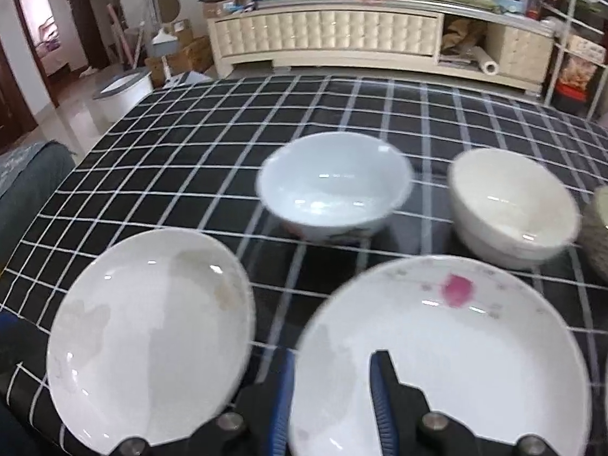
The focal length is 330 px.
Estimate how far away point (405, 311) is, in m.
0.221
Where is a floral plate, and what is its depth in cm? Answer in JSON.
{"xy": [493, 358], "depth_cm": 20.4}
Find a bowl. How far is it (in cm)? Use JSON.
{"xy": [334, 187], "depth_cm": 28.2}
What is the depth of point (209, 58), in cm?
164.3
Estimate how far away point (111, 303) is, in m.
0.234
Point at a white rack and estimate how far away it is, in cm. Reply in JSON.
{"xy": [547, 97], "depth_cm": 127.5}
